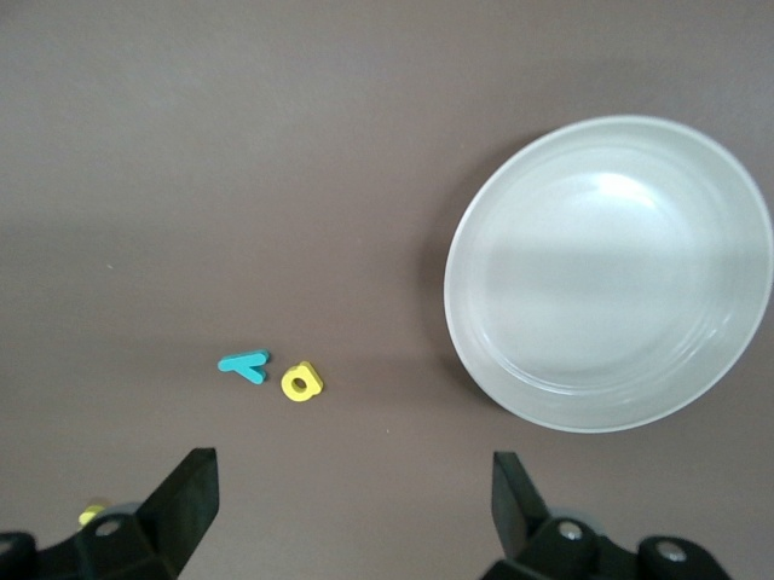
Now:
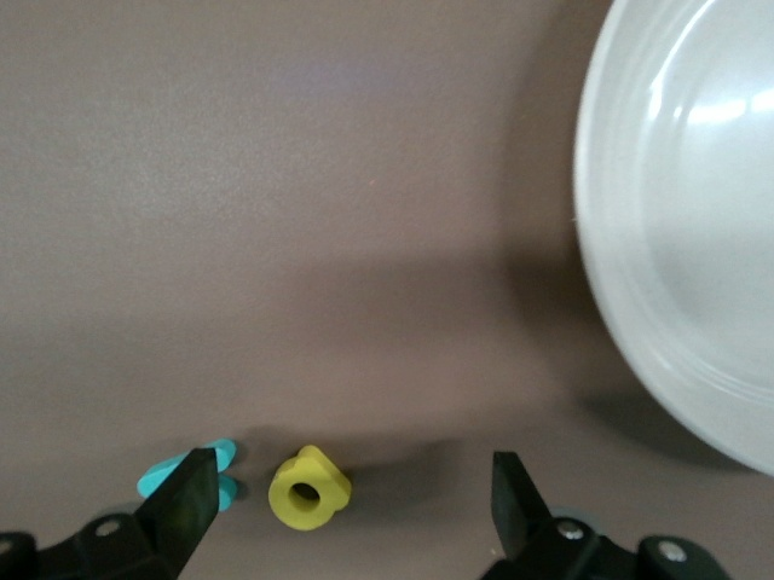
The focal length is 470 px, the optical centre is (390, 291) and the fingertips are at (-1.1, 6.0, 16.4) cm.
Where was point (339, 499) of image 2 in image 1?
[316, 389]
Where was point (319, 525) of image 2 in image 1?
[305, 399]
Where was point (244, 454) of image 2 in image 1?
[272, 358]
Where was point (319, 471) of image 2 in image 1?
[308, 374]
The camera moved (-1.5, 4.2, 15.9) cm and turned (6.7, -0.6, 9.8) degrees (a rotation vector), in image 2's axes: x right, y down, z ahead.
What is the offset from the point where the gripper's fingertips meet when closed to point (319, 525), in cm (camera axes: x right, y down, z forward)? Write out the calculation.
In image 1: (305, 399)
Lens distortion: small
Corrected for the turn = (305, 399) rotated by (-6.7, 0.6, -9.8) degrees = (332, 471)
Shift in y = 471 - 525 = -54 px
Pixels from centre = 471 - 291 = 180 px
Depth = (focal length * move down - pixels from centre * move ahead) / shift = (470 * 4.2 - 180 * 15.9) / (-54) = (1974 - 2862) / (-54) = -888 / (-54) = 16.4 cm
Right of the camera = (x - centre x) * depth / focal length = (319 - 390) * 16.4 / 470 = -2.5 cm
Down from the camera = (y - centre y) * depth / focal length = (525 - 291) * 16.4 / 470 = 8.2 cm
Offset = (right, down, depth) - fingertips = (-2.5, 8.2, 16.4) - (-1.1, 6.0, 16.4) = (-1.4, 2.2, 0.0) cm
If I closed now, would that point be between the fingertips? no
